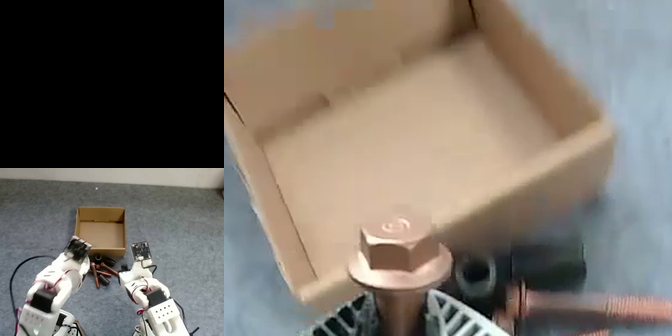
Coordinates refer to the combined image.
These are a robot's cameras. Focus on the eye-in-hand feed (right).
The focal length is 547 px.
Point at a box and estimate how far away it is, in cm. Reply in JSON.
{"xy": [267, 193], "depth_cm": 28.2}
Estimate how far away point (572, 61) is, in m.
0.313
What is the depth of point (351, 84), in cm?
32.7
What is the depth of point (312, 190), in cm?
30.4
